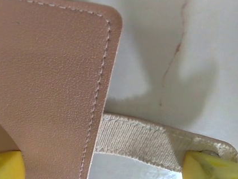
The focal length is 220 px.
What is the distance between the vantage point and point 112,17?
6.6cm

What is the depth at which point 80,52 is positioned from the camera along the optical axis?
6.9 cm

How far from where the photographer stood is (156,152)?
9.6 centimetres

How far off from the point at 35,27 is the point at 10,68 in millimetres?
17

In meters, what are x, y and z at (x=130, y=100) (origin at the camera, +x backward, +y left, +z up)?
(-0.087, -0.004, -0.004)

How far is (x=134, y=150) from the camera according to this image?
9.7 centimetres

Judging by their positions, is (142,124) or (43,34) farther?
(142,124)

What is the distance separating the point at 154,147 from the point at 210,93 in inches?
1.23

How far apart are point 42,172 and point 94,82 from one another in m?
0.048

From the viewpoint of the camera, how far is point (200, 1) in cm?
7.0

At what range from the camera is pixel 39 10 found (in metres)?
0.063

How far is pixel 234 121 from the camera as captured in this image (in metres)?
0.096

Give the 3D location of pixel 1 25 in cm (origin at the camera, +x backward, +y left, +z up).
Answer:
(-6.4, 3.5, 1.9)

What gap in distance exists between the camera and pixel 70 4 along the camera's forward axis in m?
0.063

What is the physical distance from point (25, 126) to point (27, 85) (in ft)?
0.057

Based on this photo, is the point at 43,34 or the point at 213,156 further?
the point at 213,156

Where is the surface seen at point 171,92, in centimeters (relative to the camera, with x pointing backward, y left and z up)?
(-8.6, -2.0, -0.1)

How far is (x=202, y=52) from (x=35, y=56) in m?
0.056

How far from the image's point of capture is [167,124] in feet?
0.309
